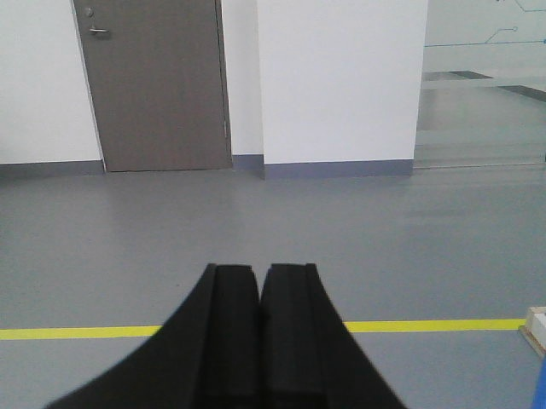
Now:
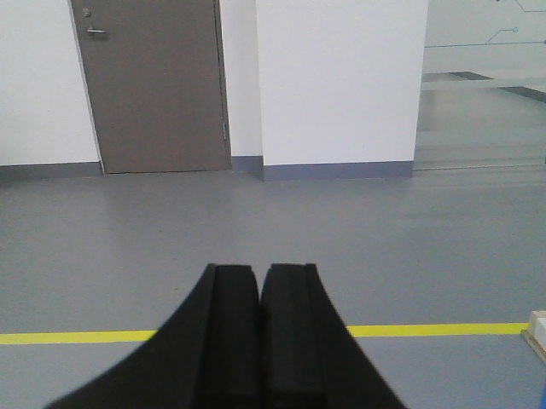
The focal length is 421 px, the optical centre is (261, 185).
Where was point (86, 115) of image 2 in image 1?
[88, 114]
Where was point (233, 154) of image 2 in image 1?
[234, 153]
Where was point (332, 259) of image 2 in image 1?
[332, 256]
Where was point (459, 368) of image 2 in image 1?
[457, 363]
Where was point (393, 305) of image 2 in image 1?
[392, 302]
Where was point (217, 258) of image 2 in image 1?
[217, 257]
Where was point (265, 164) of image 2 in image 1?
[266, 162]
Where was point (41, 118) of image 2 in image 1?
[43, 117]
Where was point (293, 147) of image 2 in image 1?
[293, 146]
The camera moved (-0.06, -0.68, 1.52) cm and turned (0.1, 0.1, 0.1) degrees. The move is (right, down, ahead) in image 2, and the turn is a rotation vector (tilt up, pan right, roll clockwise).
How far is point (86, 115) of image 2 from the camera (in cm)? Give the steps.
In image 1: (88, 114)
Lens distortion: small
With the camera's turn undone = (88, 114) rotated by (-0.1, -0.1, -0.1) degrees = (87, 115)
Parallax in x = 87 - 86 = 1 px, too small to triangulate
Depth ~ 284.7 cm
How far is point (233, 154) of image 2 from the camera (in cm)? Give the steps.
In image 1: (234, 153)
Lens distortion: small
With the camera's turn undone = (234, 153) rotated by (-0.1, -0.1, -0.1) degrees = (233, 154)
Parallax in x = 233 - 233 = 0 px, too small to triangulate
Depth ~ 291.5 cm
